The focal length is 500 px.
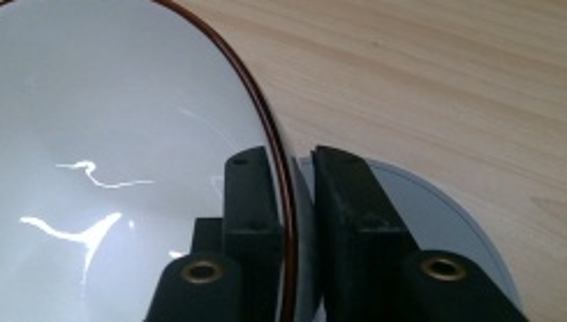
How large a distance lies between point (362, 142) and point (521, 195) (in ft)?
0.265

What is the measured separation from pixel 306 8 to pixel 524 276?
0.593 ft

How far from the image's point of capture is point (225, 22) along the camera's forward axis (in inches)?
11.41

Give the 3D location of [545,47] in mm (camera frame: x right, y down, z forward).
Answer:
(143, -63, 285)

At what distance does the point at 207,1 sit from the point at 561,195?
216 mm

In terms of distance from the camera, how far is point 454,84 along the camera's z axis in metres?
0.276

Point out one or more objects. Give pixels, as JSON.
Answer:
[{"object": "bowl", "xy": [38, 223]}]

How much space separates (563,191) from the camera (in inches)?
10.03

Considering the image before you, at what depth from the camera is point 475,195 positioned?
0.253 meters

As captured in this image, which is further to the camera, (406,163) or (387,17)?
(387,17)

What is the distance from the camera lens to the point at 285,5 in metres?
0.295

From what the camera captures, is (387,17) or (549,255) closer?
(549,255)

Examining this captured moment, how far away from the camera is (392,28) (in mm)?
290

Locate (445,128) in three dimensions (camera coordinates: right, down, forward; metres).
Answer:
(0.083, -0.017, 0.266)

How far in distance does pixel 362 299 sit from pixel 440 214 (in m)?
0.176

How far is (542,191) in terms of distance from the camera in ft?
0.835

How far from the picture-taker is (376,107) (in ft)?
0.888
